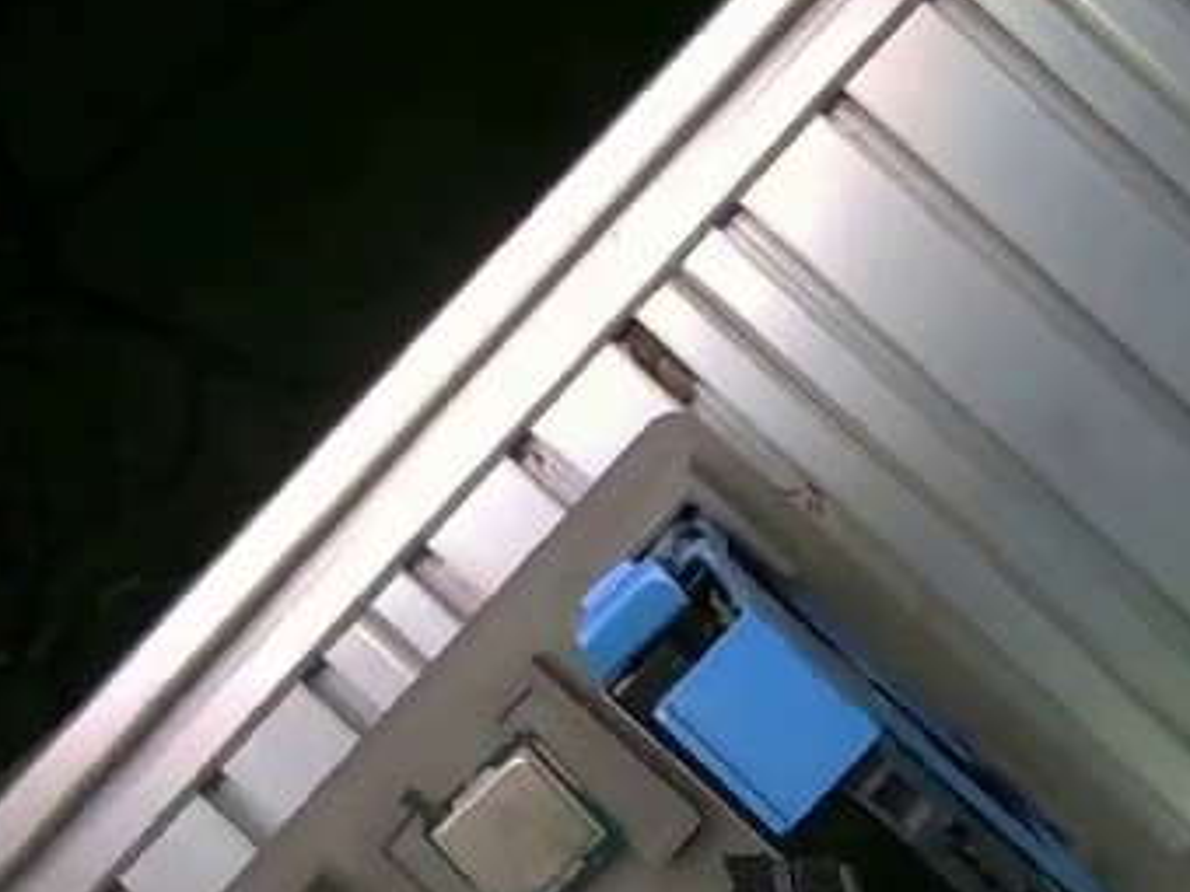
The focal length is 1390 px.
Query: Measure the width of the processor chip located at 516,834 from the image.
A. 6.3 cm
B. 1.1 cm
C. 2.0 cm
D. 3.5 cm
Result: D
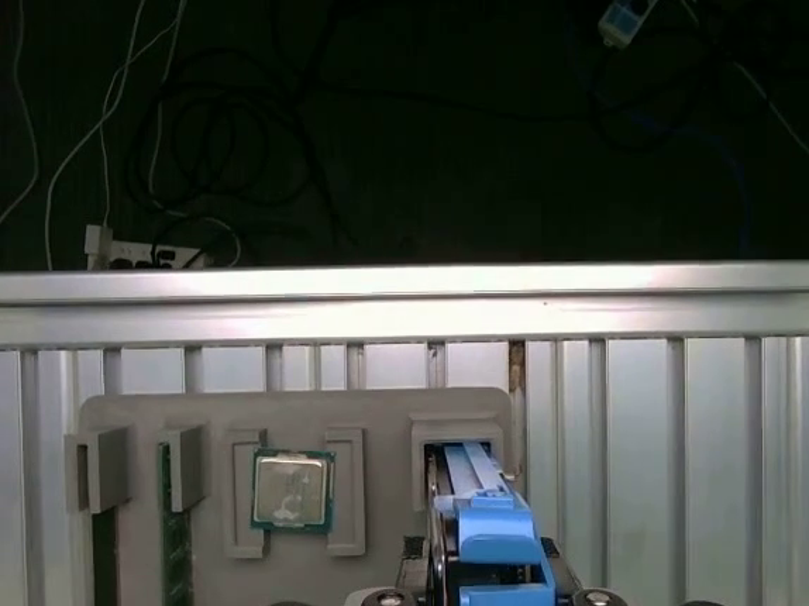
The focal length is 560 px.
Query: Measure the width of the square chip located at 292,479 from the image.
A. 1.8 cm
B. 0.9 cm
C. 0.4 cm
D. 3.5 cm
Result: D
